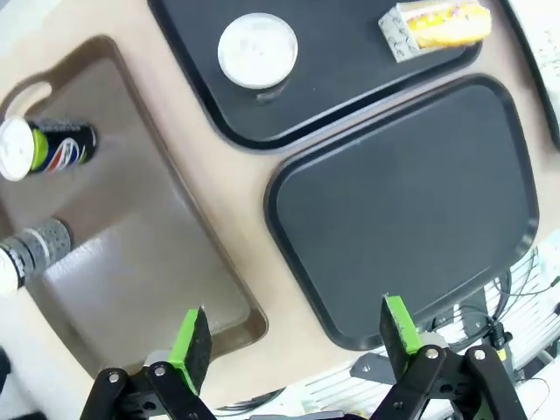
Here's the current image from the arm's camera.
Can you tell me which is farther away, the surface at column 34, row 241 or the surface at column 199, row 268?
[A] the surface at column 34, row 241
[B] the surface at column 199, row 268
B
The surface at column 234, row 358 vs the surface at column 381, row 62: how much deeper into the scene is the first?
[A] 4.0 cm
[B] 31.9 cm
[C] 8.0 cm
[D] 16.0 cm
C
distance from camera to the surface at column 378, row 122?
[A] 22.5 cm
[B] 31.5 cm
B
Let me know the depth of the surface at column 24, row 192.
[A] 31.1 cm
[B] 54.2 cm
A
